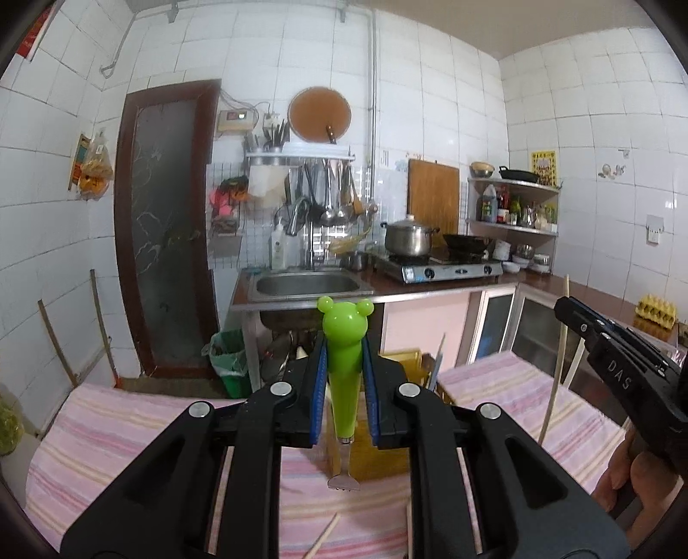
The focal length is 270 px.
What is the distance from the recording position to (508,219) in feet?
5.347

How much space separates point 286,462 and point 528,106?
2.635 m

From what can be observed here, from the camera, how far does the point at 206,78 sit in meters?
1.084

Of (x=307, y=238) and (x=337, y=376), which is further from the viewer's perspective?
(x=307, y=238)

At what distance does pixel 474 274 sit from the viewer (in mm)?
1306

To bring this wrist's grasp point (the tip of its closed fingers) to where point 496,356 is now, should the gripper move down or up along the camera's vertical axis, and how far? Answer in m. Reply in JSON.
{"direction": "down", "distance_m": 0.174}

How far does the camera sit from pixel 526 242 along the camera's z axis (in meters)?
1.739

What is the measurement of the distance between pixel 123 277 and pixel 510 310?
240.2cm

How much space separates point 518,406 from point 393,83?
6.058ft

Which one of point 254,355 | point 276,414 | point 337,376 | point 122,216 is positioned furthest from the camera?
point 122,216

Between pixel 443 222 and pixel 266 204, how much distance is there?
1178 millimetres

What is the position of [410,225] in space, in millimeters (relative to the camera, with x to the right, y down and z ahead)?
(325, -239, 1252)

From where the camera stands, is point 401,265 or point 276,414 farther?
point 401,265

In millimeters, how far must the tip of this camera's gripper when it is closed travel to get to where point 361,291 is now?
977

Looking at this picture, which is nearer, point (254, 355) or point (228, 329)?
point (254, 355)

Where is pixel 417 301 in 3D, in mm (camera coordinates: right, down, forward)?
(337, 125, 1182)

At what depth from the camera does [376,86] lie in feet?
4.540

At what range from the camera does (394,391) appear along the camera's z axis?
7.5 centimetres

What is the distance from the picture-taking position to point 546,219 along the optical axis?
149.2 centimetres

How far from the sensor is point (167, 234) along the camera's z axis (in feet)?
4.176

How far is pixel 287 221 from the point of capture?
4.537ft

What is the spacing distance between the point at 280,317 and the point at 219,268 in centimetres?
59.8

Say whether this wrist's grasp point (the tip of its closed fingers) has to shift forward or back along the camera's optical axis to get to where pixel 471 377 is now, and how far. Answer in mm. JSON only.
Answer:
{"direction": "forward", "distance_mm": 369}

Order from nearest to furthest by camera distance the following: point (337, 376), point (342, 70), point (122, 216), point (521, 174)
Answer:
point (337, 376) → point (122, 216) → point (342, 70) → point (521, 174)

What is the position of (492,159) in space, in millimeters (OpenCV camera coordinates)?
(1228, -951, 1803)

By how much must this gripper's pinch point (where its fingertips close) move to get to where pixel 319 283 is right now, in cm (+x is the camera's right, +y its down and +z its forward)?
(-11.3, 0.8, 108.5)

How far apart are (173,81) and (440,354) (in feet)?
6.020
